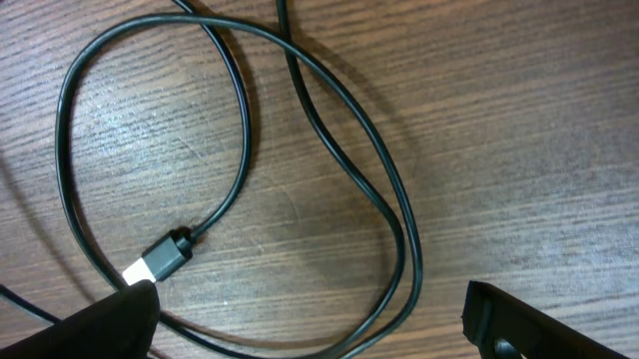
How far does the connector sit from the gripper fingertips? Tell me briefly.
The Euclidean distance from the gripper fingertips to the connector is 73 mm.
